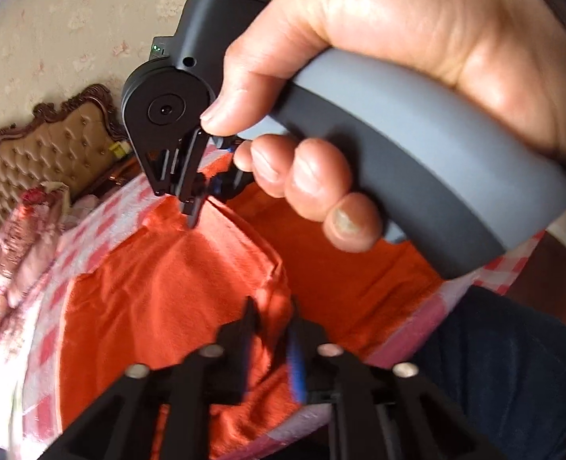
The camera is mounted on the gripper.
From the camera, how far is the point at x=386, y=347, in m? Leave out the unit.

0.099

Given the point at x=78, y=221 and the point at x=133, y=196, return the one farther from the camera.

point at x=78, y=221

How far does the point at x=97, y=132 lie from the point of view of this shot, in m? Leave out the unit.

1.088

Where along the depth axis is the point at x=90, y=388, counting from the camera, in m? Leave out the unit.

0.108

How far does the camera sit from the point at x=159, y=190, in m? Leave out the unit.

0.155

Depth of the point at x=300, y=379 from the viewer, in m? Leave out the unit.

0.066

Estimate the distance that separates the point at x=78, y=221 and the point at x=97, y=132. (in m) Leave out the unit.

0.574

